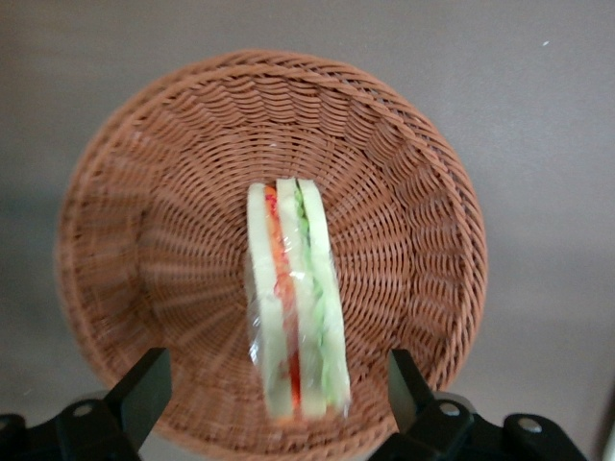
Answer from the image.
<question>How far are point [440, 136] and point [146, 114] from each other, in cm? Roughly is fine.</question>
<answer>roughly 19 cm</answer>
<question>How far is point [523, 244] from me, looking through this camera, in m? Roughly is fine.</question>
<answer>Close to 0.30 m.</answer>
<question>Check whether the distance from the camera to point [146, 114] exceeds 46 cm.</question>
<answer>nope</answer>
